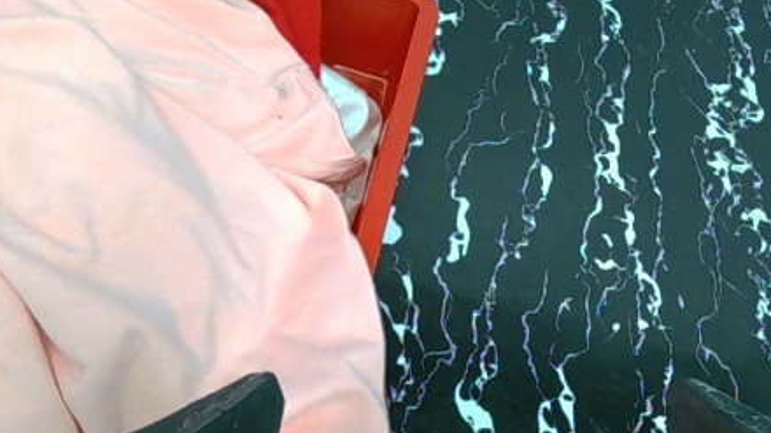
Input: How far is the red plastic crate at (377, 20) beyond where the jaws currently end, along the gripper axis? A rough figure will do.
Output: 35 cm.
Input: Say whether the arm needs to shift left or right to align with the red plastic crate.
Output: Left.
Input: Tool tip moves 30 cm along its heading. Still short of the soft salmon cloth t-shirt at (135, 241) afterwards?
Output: Nope.
